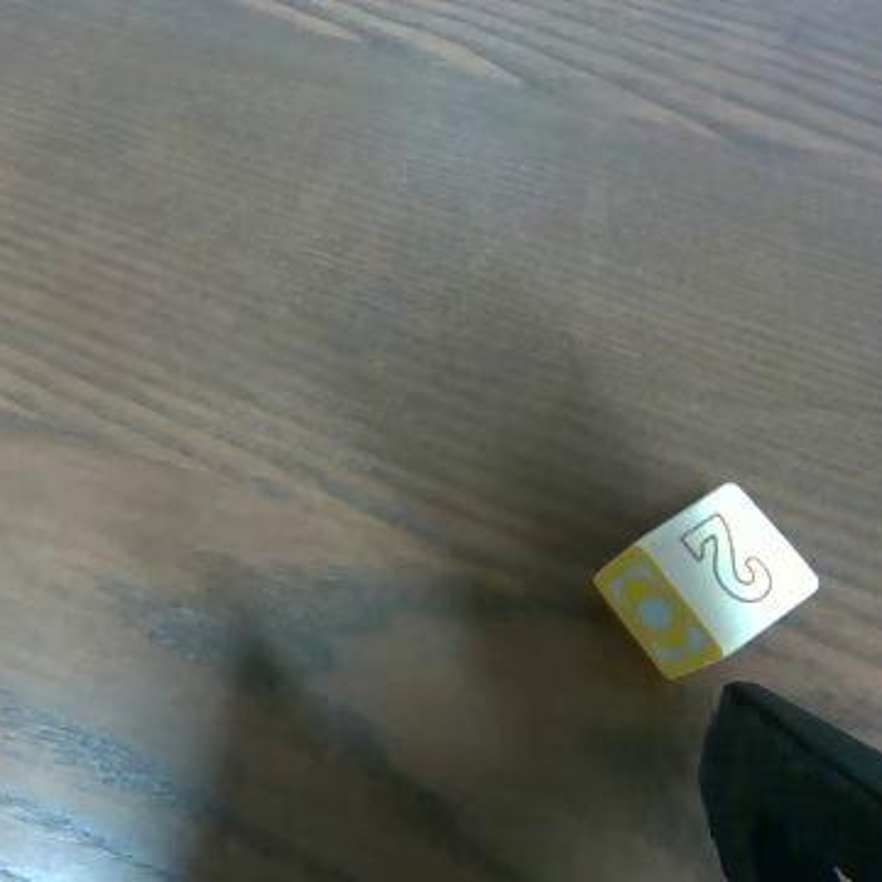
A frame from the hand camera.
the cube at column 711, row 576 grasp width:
4.0 cm
